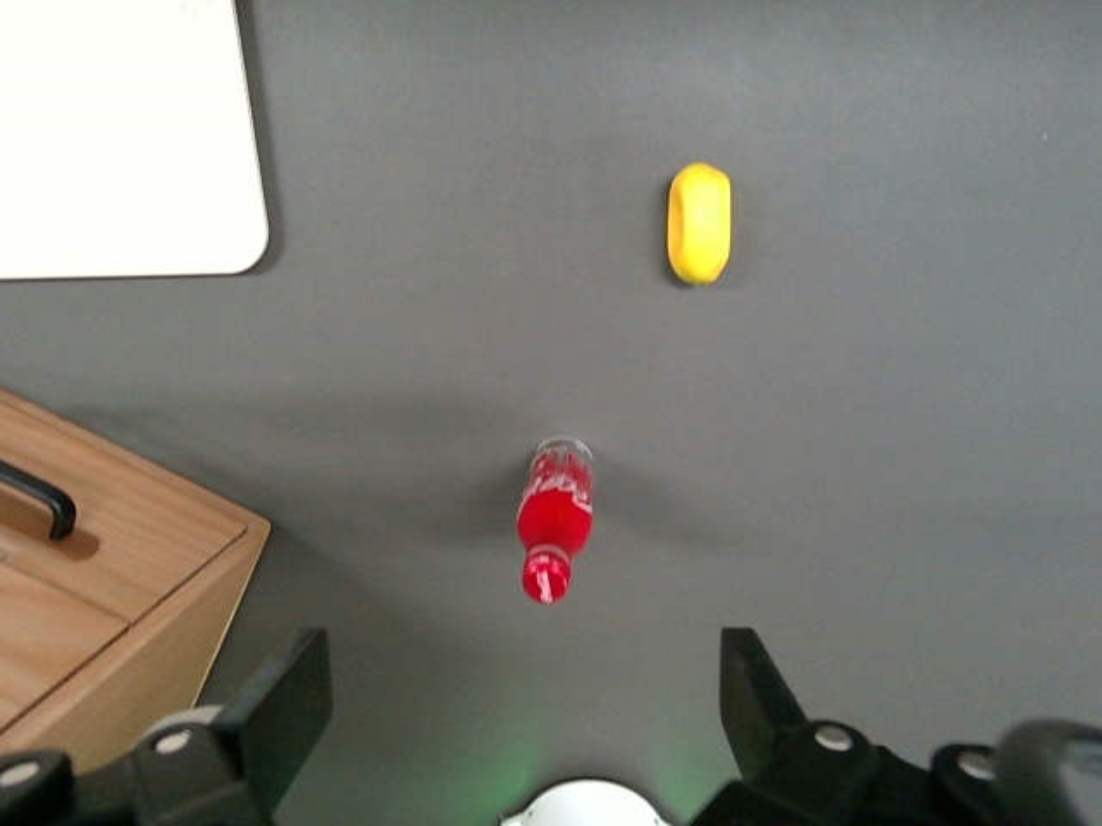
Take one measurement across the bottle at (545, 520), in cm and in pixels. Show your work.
Physical size ≈ 5.1 cm
Opposite edges: (517, 520), (591, 520)
Size in the image = 591 − 517 = 74 px
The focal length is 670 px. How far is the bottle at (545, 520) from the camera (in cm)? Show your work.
Distance from the camera = focal length × physical size ÷ size in the image = 670 × 5.1 ÷ 74 = 46.2 cm
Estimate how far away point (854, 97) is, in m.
0.471
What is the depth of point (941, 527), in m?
0.563
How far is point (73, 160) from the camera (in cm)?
50.6
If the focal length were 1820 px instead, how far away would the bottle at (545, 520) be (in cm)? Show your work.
Distance from the camera = focal length × physical size ÷ size in the image = 1820 × 5.1 ÷ 74 = 125.4 cm
